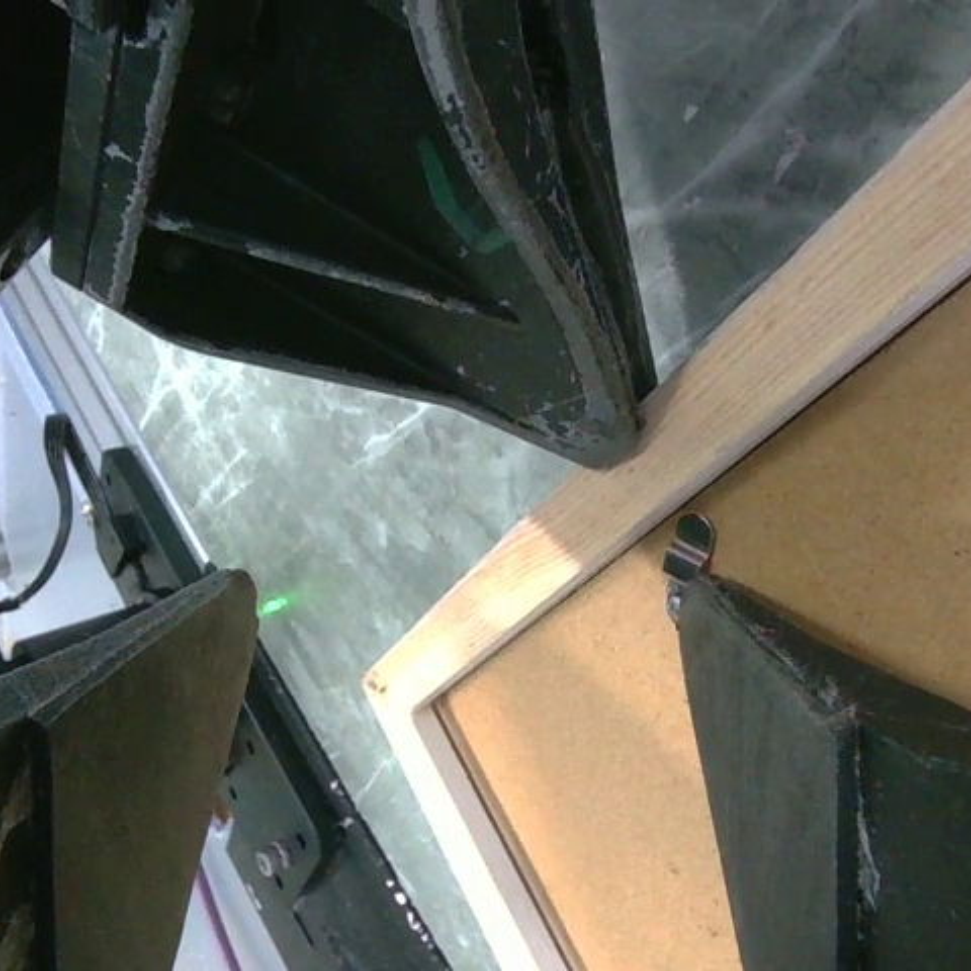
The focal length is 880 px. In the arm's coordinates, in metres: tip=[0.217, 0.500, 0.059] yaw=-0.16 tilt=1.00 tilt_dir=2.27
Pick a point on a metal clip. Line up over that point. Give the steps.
Metal clip: pixel (696, 537)
Where the gripper would land: (565, 560)
Offset right in the image ≈ 0.023 m
Offset up in the image ≈ 0.009 m
Image right, in the arm's axes = (cos(yaw), sin(yaw)) = (cos(-0.16), sin(-0.16)) = (0.987, -0.159)
Image up, in the arm's axes = (-sin(yaw), cos(yaw)) = (0.159, 0.987)
Move = offset right × image right + offset up × image up = 0.023 × (0.987, -0.159) + 0.009 × (0.159, 0.987) = (0.024, 0.005) m
New position = tip + move = (0.217, 0.500) + (0.024, 0.005) = (0.241, 0.505) m
Distance to move = √(0.024² + 0.005²) = 0.025 m
Lined up before moving (within 0.02 m)? 0.025 ≥ 0.02, so no
